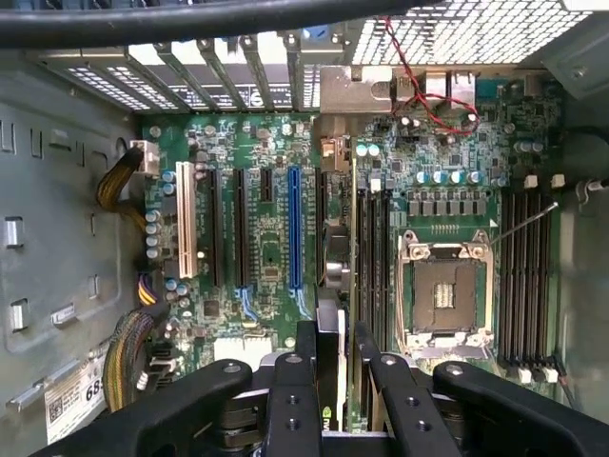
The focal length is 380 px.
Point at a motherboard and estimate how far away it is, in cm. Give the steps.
Location: (250, 228)
Edges: (146, 228), (550, 224)
Size in pixels = √((550 - 146)² + (228 - 224)²) = 404 px
Actual size ≈ 30.9 cm
Depth = focal length · actual size / size in pixels = 380 · 30.9 / 404 = 29.1 cm
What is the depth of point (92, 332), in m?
0.231
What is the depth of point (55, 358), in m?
0.196
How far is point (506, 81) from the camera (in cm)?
27.3
